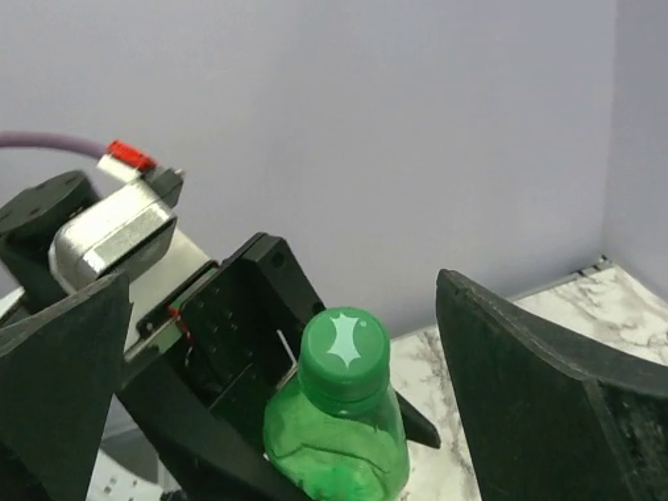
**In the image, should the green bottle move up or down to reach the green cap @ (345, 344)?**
up

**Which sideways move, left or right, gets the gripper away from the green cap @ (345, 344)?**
left

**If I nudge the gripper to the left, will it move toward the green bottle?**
no

